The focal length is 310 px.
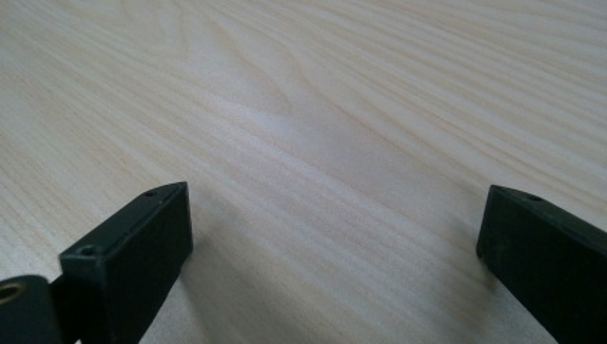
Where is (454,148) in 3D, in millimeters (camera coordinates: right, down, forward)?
(56, -9, 115)

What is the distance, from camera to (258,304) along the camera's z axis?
91 millimetres

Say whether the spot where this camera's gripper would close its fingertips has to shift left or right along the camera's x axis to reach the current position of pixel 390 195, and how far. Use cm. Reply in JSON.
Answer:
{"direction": "right", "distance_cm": 2.1}

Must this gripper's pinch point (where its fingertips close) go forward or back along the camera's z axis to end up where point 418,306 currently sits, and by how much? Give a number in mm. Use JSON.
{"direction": "back", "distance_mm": 22}

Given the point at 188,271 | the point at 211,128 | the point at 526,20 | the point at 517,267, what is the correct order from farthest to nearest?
1. the point at 526,20
2. the point at 211,128
3. the point at 188,271
4. the point at 517,267

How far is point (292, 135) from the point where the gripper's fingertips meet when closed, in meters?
0.025

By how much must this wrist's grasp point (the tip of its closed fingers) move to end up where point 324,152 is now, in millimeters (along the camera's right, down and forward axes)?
(-1, -14, 2)

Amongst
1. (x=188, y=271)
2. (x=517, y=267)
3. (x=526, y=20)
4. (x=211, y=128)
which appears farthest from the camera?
(x=526, y=20)

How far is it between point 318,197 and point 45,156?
0.102 metres

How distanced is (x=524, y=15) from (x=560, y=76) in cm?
4.0

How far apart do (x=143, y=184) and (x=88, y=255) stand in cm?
6.1

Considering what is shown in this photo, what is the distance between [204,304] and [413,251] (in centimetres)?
6.5

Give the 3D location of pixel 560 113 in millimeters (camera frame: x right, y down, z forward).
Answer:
(101, -23, 122)

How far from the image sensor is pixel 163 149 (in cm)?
11.6

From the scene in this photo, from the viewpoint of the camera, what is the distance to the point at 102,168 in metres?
0.112

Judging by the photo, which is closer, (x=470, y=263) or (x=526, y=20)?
(x=470, y=263)

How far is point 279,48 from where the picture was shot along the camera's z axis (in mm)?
140

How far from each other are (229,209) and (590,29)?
0.181 metres

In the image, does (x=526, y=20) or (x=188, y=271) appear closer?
(x=188, y=271)

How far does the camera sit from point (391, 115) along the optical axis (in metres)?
0.122

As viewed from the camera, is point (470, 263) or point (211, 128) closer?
point (470, 263)

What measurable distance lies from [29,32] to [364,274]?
184 mm

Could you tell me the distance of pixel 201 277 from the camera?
94 millimetres

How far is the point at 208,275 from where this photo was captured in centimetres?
9.5

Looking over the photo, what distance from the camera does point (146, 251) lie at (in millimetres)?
63

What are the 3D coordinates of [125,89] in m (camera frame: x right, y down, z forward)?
(-0.074, -0.034, 0.129)

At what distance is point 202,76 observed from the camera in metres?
0.132
